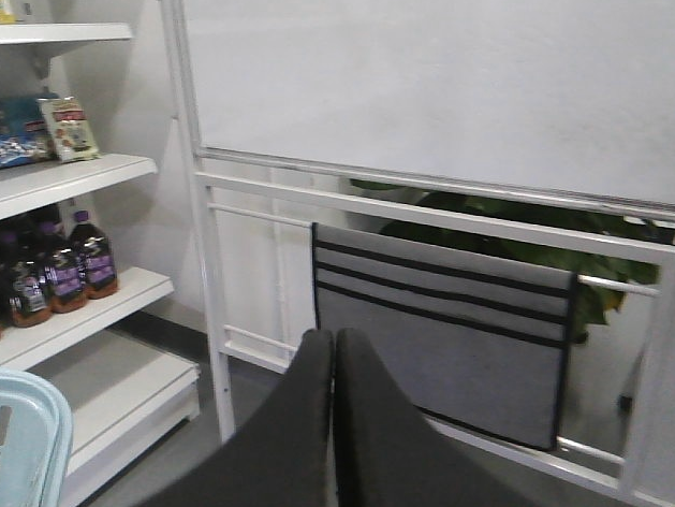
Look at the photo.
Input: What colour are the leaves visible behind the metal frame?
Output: The leaves are green.
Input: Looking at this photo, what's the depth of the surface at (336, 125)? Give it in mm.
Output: 785 mm
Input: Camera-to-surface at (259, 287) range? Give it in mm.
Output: 1451 mm
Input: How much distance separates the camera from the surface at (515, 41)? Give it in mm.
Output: 618 mm
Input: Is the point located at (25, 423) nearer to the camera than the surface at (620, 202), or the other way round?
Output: the point located at (25, 423)
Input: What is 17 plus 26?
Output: 43
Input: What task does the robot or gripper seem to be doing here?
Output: It isn't clear from this one photo, but it may be handling or straightening the fabric hung on the rack.
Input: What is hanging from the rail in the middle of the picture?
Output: A striped cloth or towel
